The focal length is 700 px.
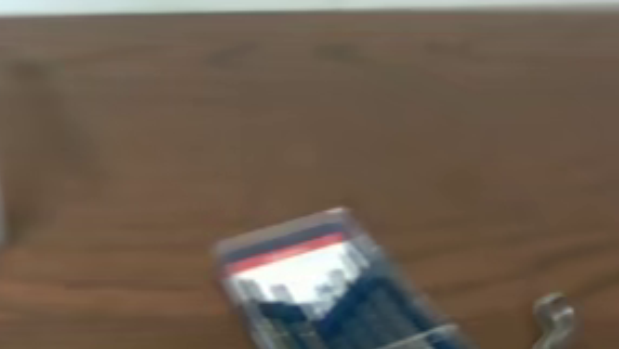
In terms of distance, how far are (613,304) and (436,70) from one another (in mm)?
233

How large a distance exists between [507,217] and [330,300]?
0.119 metres

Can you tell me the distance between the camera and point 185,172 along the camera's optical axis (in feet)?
1.318

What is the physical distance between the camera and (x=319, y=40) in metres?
0.559

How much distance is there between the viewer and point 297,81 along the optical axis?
1.640ft

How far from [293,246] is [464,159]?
0.437 feet

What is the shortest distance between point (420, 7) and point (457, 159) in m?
0.227

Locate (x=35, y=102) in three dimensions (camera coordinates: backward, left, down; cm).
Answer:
(-45.8, 18.7, -4.9)

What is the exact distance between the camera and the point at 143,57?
1.712 feet

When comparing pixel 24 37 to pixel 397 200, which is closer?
pixel 397 200

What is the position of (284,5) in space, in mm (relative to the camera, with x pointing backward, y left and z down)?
(-596, 23, -142)

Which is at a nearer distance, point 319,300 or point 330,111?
point 319,300

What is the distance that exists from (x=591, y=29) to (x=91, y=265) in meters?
0.445

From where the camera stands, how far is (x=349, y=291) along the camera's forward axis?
32.6cm

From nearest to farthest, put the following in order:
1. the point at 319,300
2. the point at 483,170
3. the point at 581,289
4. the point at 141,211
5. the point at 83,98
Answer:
the point at 319,300, the point at 581,289, the point at 141,211, the point at 483,170, the point at 83,98

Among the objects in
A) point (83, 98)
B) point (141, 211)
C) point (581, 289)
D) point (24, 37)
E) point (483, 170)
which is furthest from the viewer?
point (24, 37)

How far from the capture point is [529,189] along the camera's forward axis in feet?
1.339

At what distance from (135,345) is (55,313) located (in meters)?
0.043

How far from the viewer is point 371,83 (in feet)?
1.645

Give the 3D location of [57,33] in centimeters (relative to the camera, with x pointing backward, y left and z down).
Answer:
(-54.9, 20.5, -11.5)

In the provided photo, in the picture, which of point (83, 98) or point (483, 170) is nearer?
point (483, 170)

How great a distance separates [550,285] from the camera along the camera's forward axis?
34.6 cm

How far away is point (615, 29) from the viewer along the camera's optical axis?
1.951 ft
